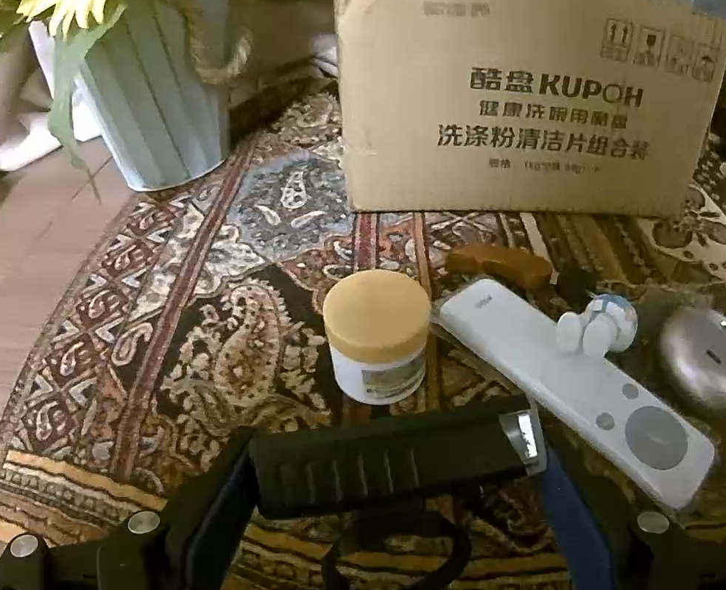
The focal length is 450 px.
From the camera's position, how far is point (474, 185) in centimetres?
25.6

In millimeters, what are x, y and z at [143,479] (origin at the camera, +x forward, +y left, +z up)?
(156, 90, -72)

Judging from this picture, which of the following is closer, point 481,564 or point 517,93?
point 481,564

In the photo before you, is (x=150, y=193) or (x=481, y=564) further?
(x=150, y=193)

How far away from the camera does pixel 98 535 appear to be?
0.137 meters

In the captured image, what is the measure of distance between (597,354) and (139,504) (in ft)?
0.637

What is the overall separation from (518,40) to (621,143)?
9.0 centimetres

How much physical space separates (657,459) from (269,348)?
0.565 feet

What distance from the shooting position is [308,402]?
18.1cm

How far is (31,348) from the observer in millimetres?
211

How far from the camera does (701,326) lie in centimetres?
16.0

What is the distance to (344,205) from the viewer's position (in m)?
0.286

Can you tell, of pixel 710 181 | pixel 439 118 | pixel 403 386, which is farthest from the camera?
pixel 710 181

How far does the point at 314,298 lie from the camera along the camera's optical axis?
0.225m

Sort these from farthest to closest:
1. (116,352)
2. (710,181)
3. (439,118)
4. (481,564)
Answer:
1. (710,181)
2. (439,118)
3. (116,352)
4. (481,564)

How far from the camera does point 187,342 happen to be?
207 mm

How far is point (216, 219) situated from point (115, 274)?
7.5 cm

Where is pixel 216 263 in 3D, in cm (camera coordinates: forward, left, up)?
(25.1, 8.5, 1.9)

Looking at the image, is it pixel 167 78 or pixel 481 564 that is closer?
pixel 481 564

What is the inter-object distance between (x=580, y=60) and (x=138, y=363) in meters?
0.271

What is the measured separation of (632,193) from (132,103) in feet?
1.106

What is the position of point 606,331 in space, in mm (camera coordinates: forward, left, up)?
(161, -97, -14)

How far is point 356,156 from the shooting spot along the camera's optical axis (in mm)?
246
